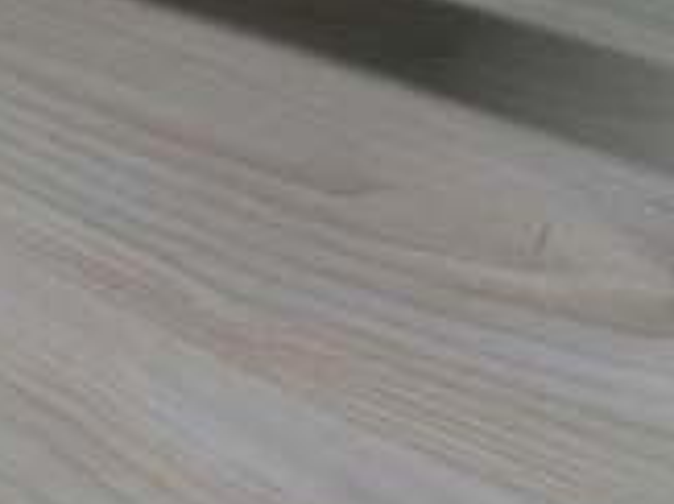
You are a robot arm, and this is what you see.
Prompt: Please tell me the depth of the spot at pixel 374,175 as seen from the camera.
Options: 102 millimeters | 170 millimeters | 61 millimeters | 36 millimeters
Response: 170 millimeters

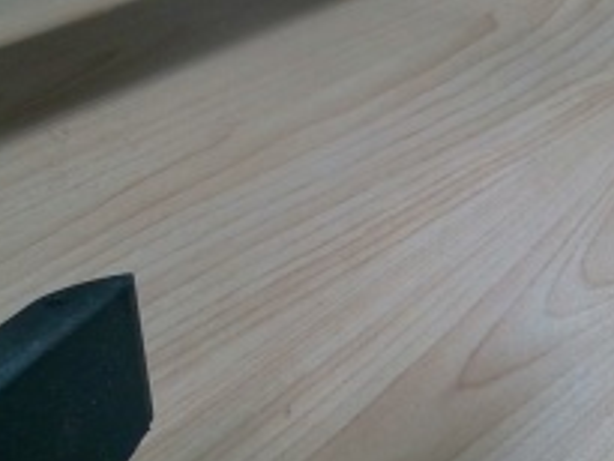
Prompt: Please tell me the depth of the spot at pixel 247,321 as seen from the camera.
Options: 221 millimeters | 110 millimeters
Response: 221 millimeters

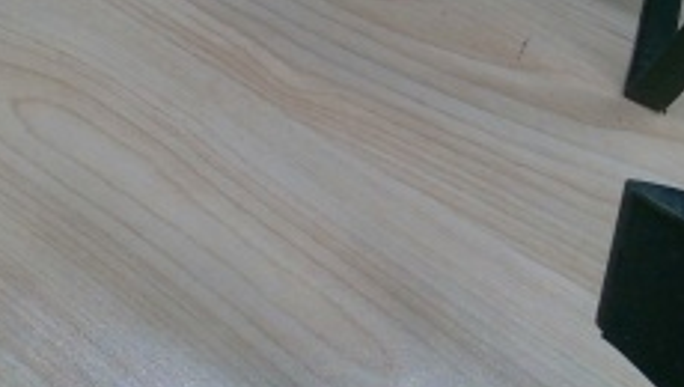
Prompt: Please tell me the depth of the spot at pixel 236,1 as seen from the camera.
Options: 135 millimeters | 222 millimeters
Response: 135 millimeters

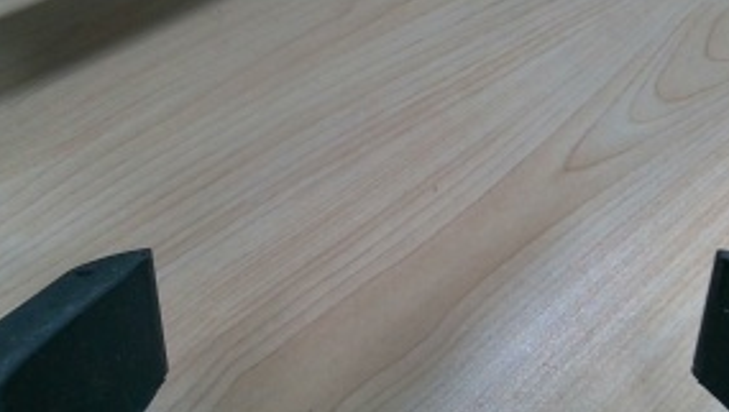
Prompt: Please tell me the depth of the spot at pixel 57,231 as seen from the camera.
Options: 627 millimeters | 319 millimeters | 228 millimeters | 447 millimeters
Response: 228 millimeters

